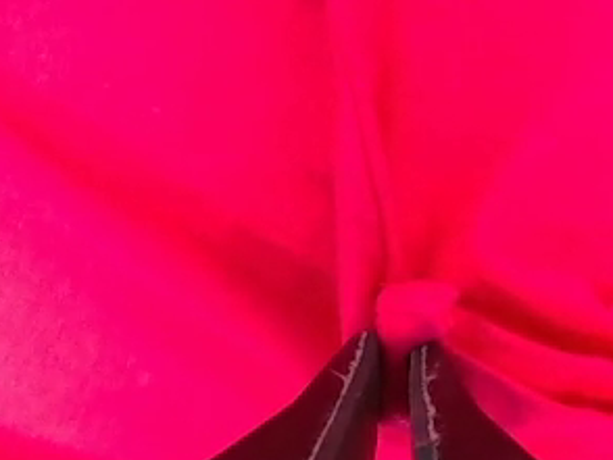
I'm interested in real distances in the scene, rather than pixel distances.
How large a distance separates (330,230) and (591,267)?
0.177 ft

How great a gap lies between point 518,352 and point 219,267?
6.6 centimetres

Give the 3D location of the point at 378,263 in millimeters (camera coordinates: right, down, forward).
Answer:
(15, 7, 165)

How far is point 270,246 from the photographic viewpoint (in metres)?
0.176

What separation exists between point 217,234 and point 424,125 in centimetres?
5.0

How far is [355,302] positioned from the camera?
168mm

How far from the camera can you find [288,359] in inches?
7.21

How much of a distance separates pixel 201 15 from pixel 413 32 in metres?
0.041

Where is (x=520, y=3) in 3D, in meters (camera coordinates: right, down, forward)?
(0.040, -0.042, 0.150)

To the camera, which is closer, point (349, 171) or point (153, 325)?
point (349, 171)

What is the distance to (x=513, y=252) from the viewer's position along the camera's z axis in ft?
0.522

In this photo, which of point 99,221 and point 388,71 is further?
point 99,221

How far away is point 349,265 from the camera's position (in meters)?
0.167

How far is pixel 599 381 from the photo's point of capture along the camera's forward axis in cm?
16.0

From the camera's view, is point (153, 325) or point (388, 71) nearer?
point (388, 71)

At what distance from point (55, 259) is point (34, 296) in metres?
0.011

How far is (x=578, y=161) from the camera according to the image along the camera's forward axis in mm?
155

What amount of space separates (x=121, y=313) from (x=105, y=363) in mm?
14

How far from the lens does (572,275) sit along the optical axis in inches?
6.27

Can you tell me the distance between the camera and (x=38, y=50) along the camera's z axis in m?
0.173

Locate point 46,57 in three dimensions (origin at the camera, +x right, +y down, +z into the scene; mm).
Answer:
(-51, -34, 173)
